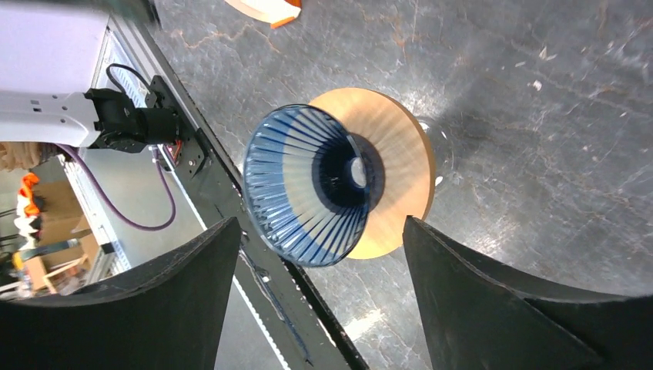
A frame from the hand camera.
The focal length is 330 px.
What's the camera's distance to the surface at <319, 147>? Report lengths in m. No need to be exact. Answer: about 0.23 metres
If you measured straight from the surface at <314, 247> to the surface at <621, 287> with a ruler, what would you get? Report lengths in m. No need to be exact. Answer: about 0.26 metres
Find the distance between the surface at <99, 139> and the camera. Report lengths in m. No need to be exact. Answer: about 0.47 metres
